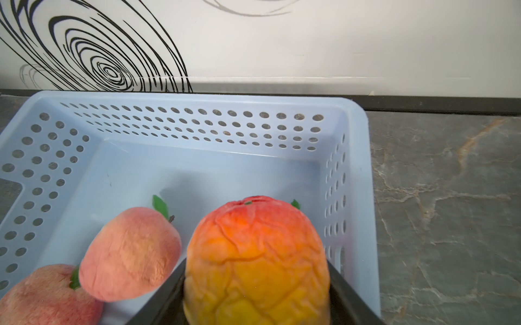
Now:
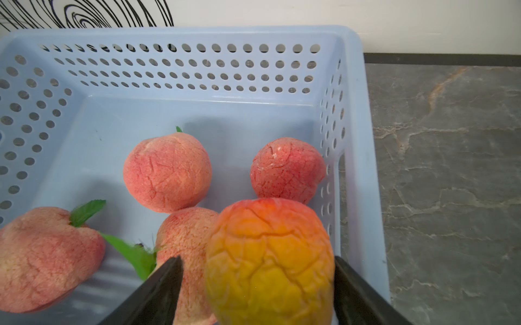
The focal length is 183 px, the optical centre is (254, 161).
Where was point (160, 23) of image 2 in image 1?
[175, 71]
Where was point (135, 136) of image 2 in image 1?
[142, 184]
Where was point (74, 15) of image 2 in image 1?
[99, 64]
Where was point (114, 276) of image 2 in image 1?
out of view
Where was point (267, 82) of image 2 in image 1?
[270, 139]
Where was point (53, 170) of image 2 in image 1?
[67, 215]
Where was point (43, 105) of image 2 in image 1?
[62, 154]
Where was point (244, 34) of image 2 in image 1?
[244, 103]
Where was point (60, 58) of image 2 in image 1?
[79, 112]
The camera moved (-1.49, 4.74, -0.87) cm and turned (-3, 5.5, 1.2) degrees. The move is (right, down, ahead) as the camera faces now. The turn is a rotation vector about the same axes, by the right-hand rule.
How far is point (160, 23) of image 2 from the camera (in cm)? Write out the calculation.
Same point in image 1: (175, 71)
Lens distortion: small, but non-square pixels can throw off triangulation
Depth by eye ≈ 27.4 cm
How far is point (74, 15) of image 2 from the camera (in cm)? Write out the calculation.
Same point in image 1: (99, 64)
Lens distortion: small, but non-square pixels can throw off triangulation
Depth by eye ≈ 28.2 cm
